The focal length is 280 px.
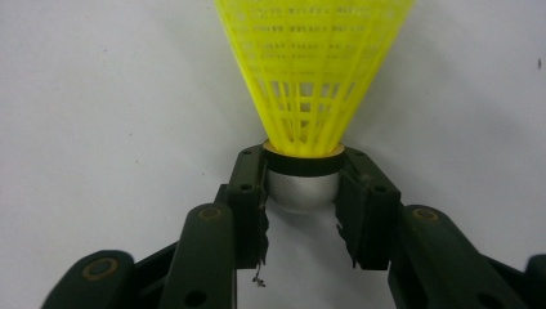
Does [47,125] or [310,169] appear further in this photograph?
[47,125]

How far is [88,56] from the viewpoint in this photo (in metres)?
0.11

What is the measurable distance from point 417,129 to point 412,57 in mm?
27

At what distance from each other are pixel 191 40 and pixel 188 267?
0.281ft

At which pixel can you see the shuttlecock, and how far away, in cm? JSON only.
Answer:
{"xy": [316, 90], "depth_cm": 6.7}

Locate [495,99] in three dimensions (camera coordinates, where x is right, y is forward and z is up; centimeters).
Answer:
(8.6, 10.7, 2.1)

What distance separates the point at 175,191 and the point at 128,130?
0.098 ft

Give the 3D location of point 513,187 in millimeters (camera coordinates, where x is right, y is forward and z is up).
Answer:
(96, 111, -13)

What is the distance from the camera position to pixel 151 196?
11.2 centimetres

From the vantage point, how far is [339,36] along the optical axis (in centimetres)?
6.1

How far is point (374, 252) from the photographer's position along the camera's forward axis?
0.239ft

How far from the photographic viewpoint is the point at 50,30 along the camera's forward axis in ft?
0.34

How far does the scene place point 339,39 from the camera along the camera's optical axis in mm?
61

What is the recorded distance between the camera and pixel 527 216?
112 mm

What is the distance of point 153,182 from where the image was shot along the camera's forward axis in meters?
0.11

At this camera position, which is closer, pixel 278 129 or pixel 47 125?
pixel 278 129

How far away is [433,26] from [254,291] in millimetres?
126

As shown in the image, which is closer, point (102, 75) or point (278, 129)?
point (278, 129)
